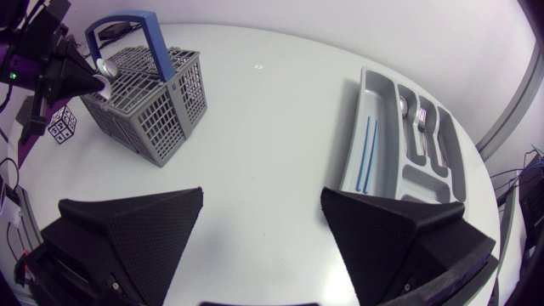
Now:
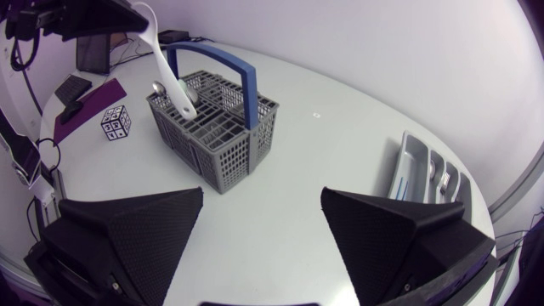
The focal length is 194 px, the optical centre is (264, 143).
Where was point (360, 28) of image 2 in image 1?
out of view
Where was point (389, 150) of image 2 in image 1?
[349, 92]
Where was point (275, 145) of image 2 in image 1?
[213, 104]
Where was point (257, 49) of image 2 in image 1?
[196, 21]
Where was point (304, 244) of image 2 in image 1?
[259, 207]
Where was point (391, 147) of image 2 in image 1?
[350, 88]
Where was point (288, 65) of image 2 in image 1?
[228, 28]
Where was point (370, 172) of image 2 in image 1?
[328, 113]
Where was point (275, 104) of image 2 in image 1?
[195, 53]
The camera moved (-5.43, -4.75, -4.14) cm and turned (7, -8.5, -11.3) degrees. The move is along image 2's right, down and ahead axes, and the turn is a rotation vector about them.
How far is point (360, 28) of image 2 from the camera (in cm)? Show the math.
Same point in image 1: out of view, so can't triangulate
Estimated depth ~ 50.2 cm
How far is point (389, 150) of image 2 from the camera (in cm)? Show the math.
Same point in image 1: (349, 92)
Lens distortion: too large to triangulate
Estimated depth ~ 43.0 cm
